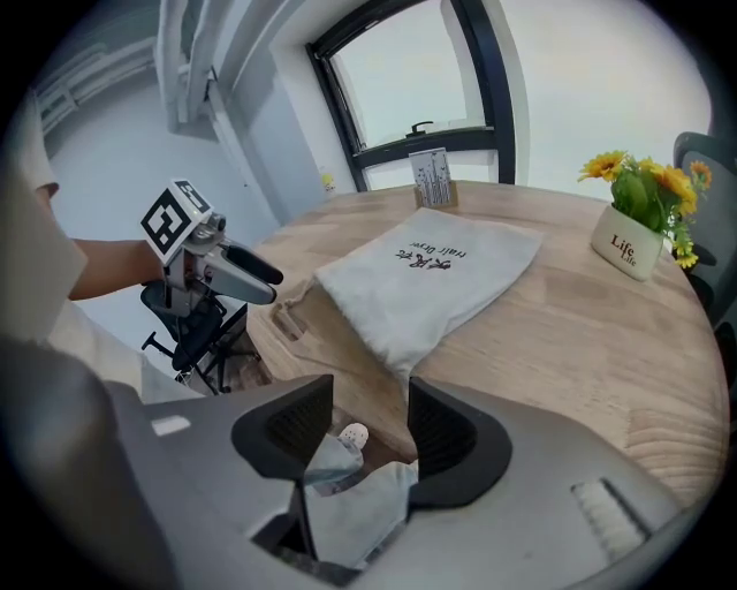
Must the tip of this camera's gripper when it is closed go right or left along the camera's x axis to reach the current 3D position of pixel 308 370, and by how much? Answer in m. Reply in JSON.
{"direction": "left", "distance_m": 0.065}

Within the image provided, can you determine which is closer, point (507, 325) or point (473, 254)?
point (507, 325)

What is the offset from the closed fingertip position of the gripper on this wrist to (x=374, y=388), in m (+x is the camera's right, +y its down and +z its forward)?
(0.010, 0.036, 0.040)

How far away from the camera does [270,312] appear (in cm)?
28.6

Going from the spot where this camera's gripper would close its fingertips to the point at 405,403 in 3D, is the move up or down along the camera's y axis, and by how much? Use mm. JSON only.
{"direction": "down", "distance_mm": 41}

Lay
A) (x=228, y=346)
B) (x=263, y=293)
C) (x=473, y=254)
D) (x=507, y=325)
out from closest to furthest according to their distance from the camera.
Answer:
(x=507, y=325) < (x=263, y=293) < (x=473, y=254) < (x=228, y=346)

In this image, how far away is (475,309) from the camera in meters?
0.158

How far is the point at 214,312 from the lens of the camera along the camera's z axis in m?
1.002

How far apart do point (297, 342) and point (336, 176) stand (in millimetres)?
1110

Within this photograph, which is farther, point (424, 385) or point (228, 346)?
point (228, 346)

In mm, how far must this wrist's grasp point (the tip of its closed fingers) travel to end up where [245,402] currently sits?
69

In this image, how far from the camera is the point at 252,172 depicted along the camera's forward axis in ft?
3.783

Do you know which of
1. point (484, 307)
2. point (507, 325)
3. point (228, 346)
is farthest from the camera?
point (228, 346)

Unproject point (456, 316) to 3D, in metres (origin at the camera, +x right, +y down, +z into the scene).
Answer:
(0.080, 0.023, 0.153)

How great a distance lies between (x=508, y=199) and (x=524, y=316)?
377 mm

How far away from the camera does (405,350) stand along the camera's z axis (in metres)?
0.138

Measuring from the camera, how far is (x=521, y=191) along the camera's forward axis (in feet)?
1.195

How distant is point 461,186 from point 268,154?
1.405 meters

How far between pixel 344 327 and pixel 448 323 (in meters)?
0.120

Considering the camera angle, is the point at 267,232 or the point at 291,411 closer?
the point at 291,411

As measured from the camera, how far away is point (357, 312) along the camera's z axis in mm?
192

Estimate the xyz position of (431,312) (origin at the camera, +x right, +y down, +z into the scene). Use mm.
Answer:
(58, 21, 163)

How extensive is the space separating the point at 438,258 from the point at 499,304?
0.333 feet

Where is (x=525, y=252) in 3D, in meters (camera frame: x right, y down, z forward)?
(0.200, -0.050, 0.179)

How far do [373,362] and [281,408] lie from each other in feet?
0.389

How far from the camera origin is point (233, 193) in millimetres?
1108

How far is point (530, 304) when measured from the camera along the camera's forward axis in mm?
149
